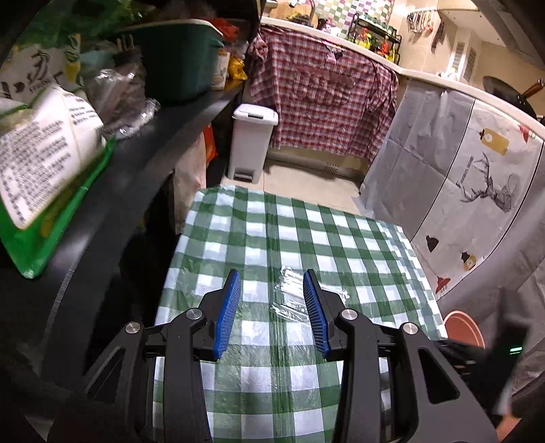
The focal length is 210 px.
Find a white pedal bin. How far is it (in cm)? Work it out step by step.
Location: (253, 140)
Opposite edges: (231, 139), (268, 147)
Apparent size = √((268 − 231)² + (147 − 139)²) = 38 px
True size ≈ 16.7 cm
Depth = focal length × true size ÷ apparent size = 210 × 16.7 ÷ 38 = 92.3 cm
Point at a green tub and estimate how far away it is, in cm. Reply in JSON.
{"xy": [181, 58], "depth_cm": 24.0}
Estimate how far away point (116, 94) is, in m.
0.13
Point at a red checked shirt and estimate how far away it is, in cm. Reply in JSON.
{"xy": [324, 92], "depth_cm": 89.9}
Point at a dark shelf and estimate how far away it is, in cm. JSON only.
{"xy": [164, 116], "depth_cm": 24.3}
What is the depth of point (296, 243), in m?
0.34
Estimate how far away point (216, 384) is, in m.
0.16
